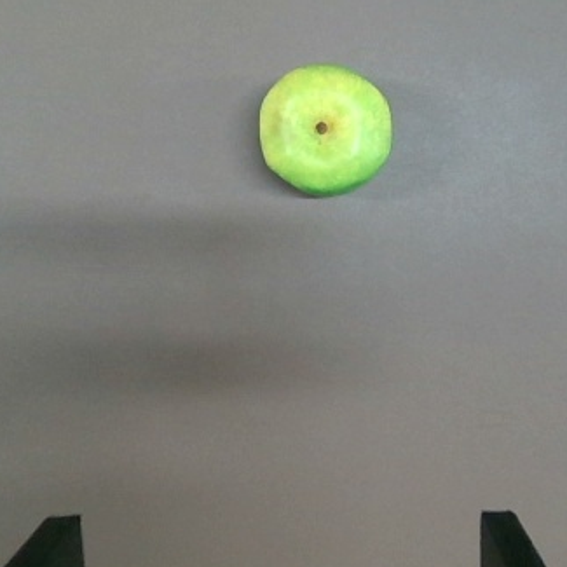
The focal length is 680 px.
**The green apple less wide than 5.4 cm? Answer yes or no.**
No.

**How far is the green apple from me, looking through this camera? Roughly is fine.**
38 cm.

